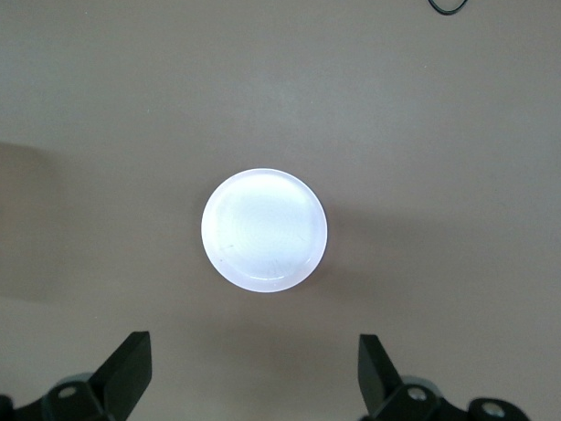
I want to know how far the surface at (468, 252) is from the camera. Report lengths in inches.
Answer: 20.3 inches.
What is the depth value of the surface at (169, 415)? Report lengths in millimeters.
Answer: 607 millimeters.
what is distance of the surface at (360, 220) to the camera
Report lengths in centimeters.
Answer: 52.2 centimeters.
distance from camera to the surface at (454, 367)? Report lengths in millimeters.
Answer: 545 millimeters.
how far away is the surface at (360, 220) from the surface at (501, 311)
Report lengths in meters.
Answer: 0.254 meters.
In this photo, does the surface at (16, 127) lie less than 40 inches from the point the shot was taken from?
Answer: Yes.
